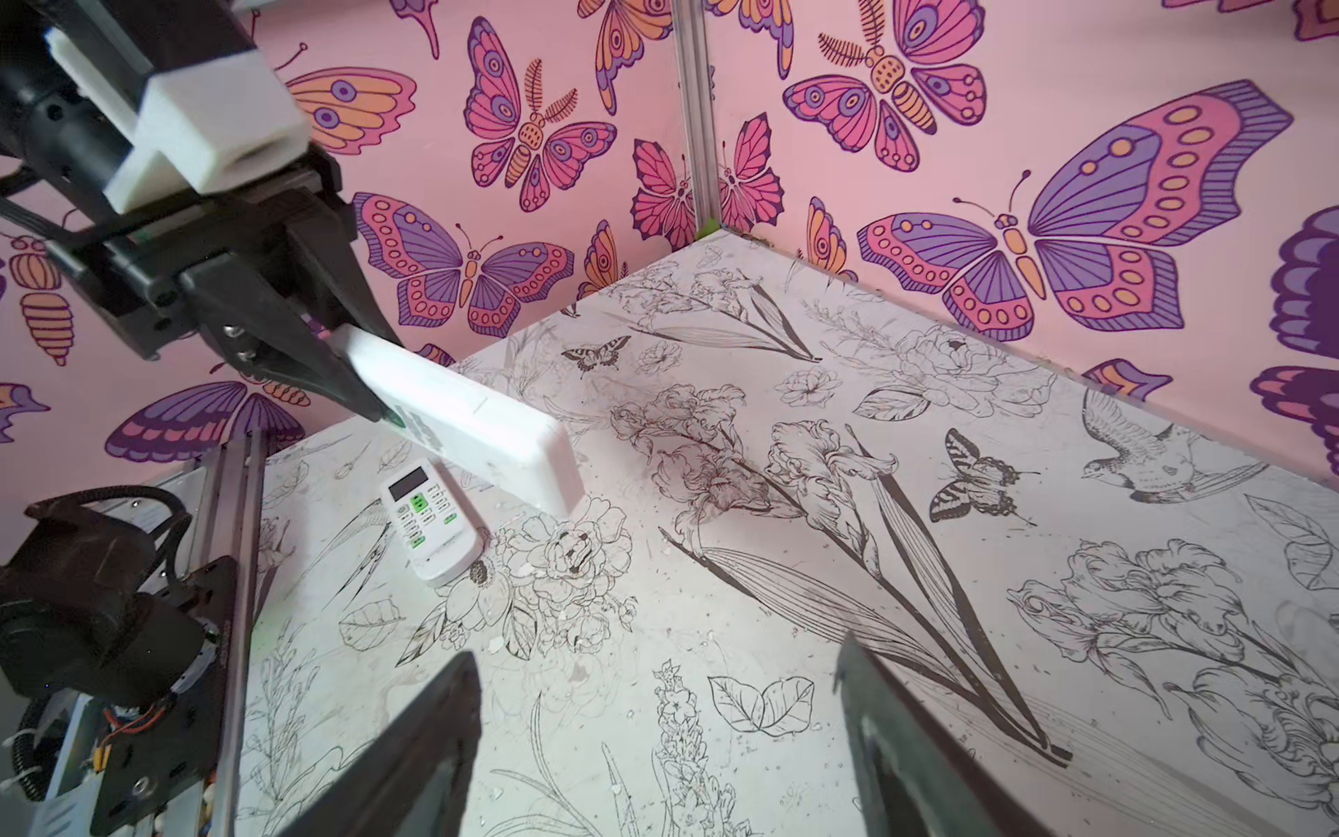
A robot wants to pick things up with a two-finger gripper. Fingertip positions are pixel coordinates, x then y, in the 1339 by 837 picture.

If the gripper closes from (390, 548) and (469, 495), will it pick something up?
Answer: Yes

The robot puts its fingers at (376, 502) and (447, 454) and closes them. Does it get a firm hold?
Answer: No

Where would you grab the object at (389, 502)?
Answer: [[393, 548], [466, 495]]

